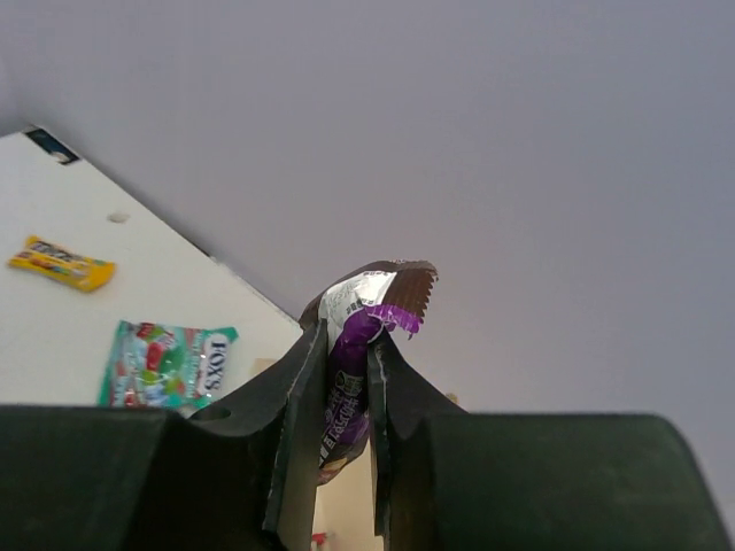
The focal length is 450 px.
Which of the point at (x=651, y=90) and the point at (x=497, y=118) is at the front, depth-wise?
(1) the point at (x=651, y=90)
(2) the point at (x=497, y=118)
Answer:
(1) the point at (x=651, y=90)
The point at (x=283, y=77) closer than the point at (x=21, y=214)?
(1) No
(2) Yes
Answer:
(2) Yes
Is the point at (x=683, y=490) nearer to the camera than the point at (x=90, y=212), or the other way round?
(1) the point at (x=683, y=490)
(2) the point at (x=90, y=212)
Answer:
(1) the point at (x=683, y=490)
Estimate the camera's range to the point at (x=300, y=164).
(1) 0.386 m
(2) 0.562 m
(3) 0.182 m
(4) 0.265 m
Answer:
(2) 0.562 m
